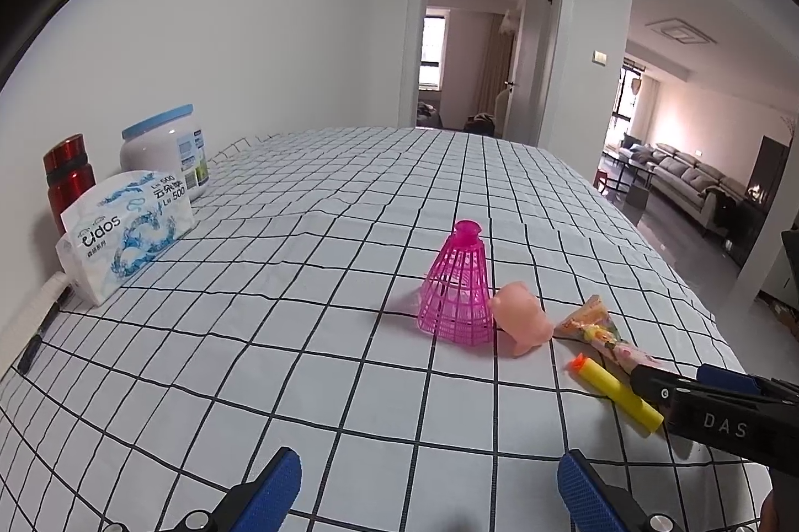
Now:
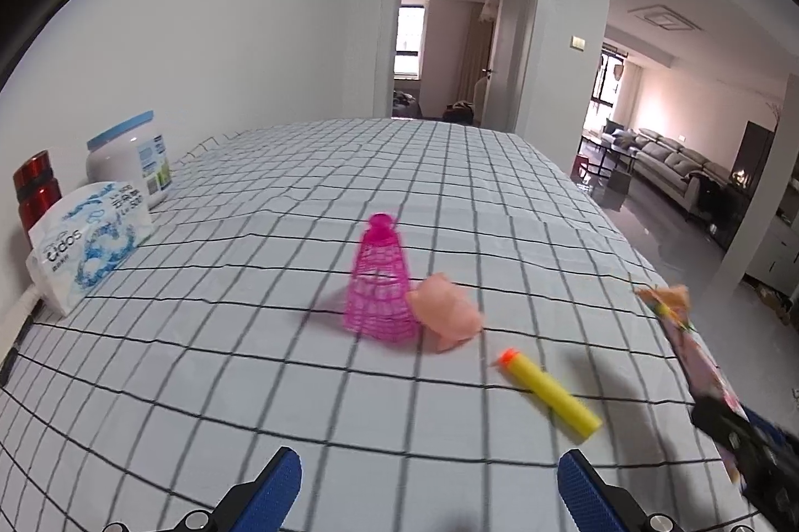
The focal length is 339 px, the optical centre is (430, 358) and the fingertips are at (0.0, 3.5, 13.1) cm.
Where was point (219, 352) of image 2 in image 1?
[288, 348]
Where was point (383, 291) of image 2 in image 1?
[465, 296]
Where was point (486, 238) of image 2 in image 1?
[538, 250]
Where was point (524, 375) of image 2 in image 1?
[598, 381]
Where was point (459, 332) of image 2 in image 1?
[536, 339]
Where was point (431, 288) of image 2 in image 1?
[513, 296]
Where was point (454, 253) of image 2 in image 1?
[512, 264]
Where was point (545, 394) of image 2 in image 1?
[620, 400]
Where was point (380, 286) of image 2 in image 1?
[463, 291]
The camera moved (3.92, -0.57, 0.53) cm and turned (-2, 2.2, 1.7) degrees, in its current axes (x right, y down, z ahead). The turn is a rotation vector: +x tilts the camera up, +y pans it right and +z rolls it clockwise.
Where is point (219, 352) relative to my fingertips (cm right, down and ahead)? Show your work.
In image 1: (288, 348)
Lens distortion: too large to triangulate
Estimated depth ≈ 18.8 cm
Right of the camera ≈ -13.6 cm
Down from the camera ≈ -0.4 cm
Offset = (right, down, depth) - fingertips = (-13.6, -0.4, 18.8) - (0.0, 3.5, 13.1) = (-13.6, -3.9, 5.7) cm
Between the fingers? no
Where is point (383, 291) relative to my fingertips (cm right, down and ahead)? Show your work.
In image 1: (465, 296)
Lens distortion: small
Corrected for the turn = (465, 296) rotated by (2, -2.2, -1.7) degrees = (450, 283)
Disparity in x = 450 - 383 = 67 px
Pixels from centre = 450 - 430 = 20 px
Depth = (focal length * move right - pixels from centre * move ahead) / disparity = (339 * 3.92 - 20 * 0.53) / 67 = (1328.88 - 10.6) / 67 = 1318.28 / 67 = 19.7 cm
Right of the camera = (x - centre x) * depth / focal length = (383 - 430) * 19.7 / 339 = -2.7 cm
Down from the camera = (y - centre y) * depth / focal length = (291 - 358) * 19.7 / 339 = -3.9 cm
Offset = (right, down, depth) - fingertips = (-2.7, -3.9, 19.7) - (0.0, 3.5, 13.1) = (-2.7, -7.4, 6.6) cm
Between the fingers? no
